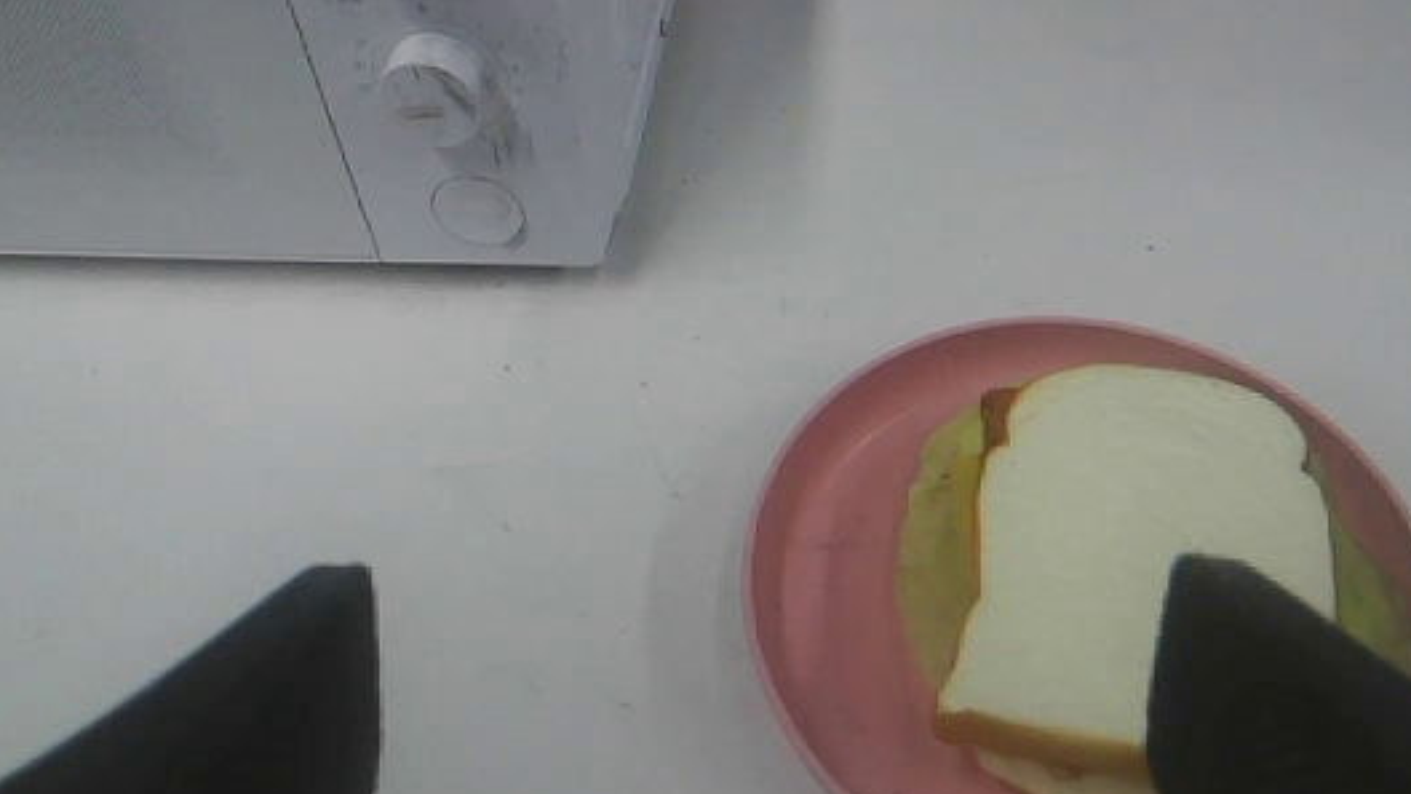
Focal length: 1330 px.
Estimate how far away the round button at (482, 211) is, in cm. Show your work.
Actual size ≈ 3.5 cm
Edges: (434, 211), (522, 211)
Apparent size = 522 − 434 = 88 px
Distance = focal length × actual size / apparent size = 1330 × 3.5 / 88 = 52.9 cm
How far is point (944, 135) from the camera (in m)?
0.613
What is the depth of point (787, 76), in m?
0.648
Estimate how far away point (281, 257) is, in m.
0.547
